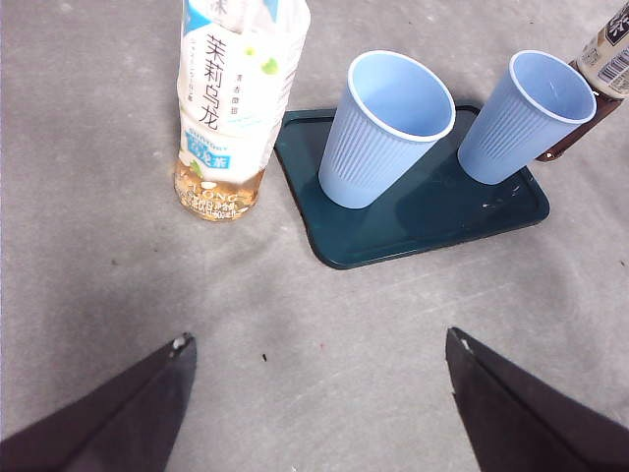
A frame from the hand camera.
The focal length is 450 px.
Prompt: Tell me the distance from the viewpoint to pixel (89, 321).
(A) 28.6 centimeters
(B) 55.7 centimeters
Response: A

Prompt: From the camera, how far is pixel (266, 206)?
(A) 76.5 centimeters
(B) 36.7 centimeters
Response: B

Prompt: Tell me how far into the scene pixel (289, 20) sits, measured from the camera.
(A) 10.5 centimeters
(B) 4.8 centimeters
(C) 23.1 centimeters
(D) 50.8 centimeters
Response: C

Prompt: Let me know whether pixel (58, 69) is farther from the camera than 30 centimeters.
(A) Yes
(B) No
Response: A

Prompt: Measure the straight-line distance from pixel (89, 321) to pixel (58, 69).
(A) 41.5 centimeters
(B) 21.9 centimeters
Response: B

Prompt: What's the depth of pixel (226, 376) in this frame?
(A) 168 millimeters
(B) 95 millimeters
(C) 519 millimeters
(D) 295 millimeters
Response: D

